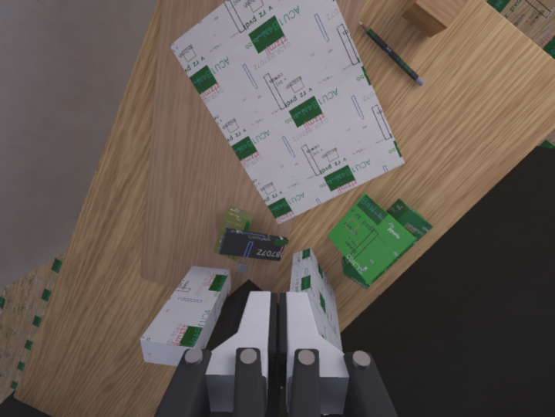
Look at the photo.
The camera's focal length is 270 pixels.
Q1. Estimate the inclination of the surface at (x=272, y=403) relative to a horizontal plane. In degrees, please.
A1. 90 deg.

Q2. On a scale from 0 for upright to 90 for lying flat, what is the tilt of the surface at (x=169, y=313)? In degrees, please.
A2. 0 deg.

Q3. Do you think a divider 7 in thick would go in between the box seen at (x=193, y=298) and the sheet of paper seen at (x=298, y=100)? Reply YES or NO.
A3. NO.

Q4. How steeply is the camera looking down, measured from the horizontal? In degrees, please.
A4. 68 deg.

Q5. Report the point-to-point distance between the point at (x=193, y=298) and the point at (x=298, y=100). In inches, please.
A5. 13 in.

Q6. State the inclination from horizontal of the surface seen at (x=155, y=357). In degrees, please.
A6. 0 deg.

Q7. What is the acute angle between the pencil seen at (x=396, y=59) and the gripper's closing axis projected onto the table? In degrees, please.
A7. 38 deg.

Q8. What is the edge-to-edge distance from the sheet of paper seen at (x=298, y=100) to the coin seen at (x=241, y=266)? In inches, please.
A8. 4 in.

